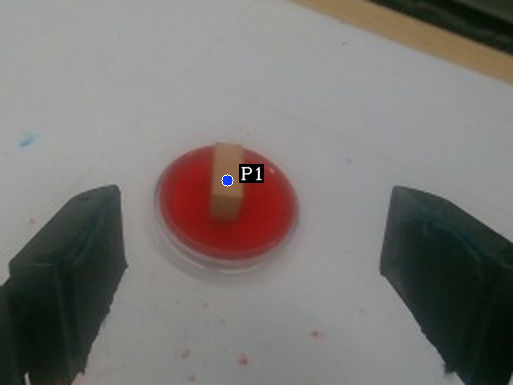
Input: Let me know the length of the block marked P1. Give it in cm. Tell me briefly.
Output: 4 centimeters or so.
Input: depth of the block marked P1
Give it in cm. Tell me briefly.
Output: I'd estimate 21 centimeters.
